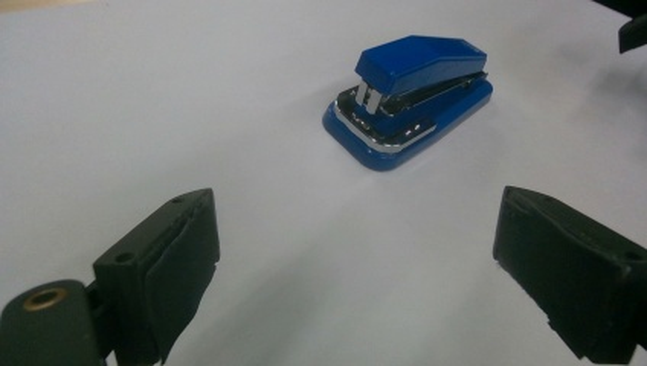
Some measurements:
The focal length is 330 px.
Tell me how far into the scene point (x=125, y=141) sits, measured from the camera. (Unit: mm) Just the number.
178

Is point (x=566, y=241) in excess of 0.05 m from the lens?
Yes.

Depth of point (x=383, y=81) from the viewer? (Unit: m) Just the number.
0.164

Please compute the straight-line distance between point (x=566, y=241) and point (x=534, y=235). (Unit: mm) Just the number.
9

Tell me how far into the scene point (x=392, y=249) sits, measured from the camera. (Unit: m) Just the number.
0.165

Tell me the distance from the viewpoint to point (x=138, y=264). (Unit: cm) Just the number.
6.1

